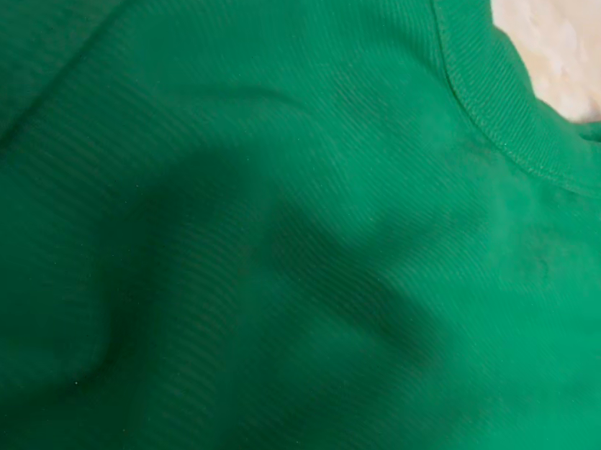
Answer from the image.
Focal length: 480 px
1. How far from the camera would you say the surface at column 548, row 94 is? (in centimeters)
around 19.1 cm
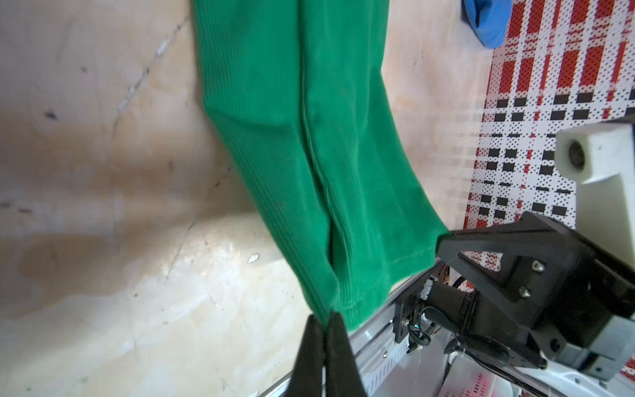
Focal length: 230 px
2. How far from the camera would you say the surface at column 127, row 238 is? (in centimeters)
around 10.7 cm
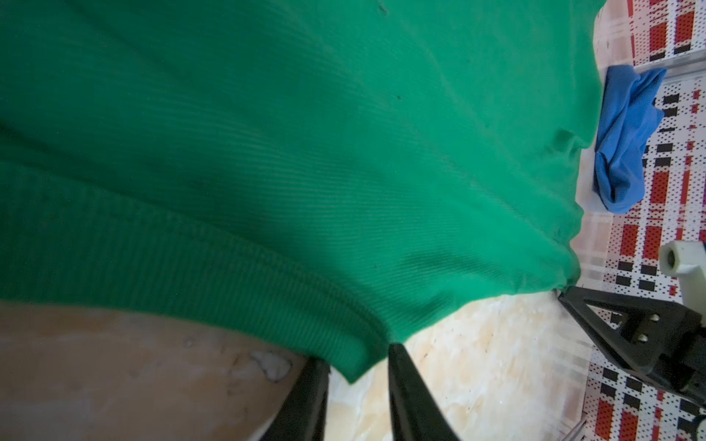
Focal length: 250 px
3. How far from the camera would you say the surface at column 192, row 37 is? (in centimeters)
around 6.1 cm
